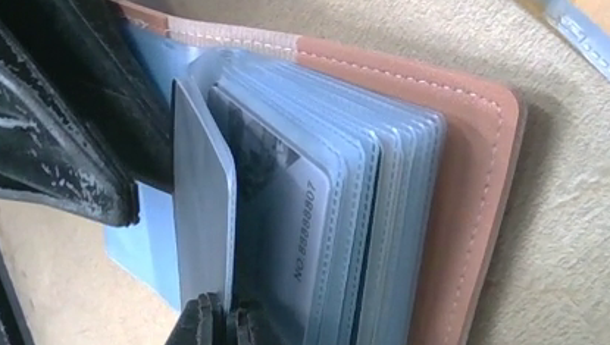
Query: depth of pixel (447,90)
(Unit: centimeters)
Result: 13.8 cm.
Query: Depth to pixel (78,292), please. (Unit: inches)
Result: 12.0 in.
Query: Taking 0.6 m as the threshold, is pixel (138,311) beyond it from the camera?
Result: Nope.
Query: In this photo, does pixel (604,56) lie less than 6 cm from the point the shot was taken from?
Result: Nope.
